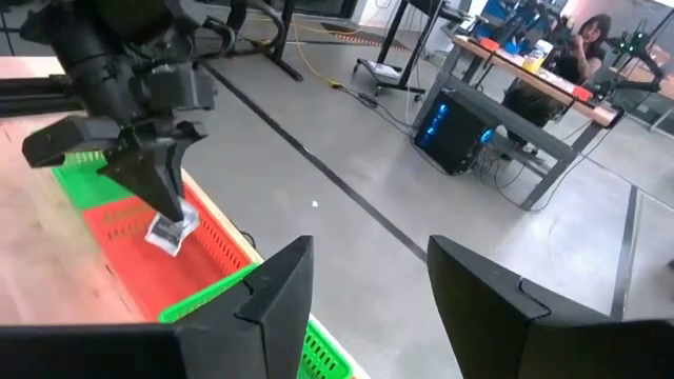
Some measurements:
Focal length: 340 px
Suppose a camera move to centre the small white packet at column 166, row 235 is too small. Which side of centre will the small white packet at column 166, row 235 still be on, left or right?
Answer: left
For someone facing the lens head-on, which arm, left or right, could reach the orange basket at column 162, row 278 without crossing their body?
Answer: right
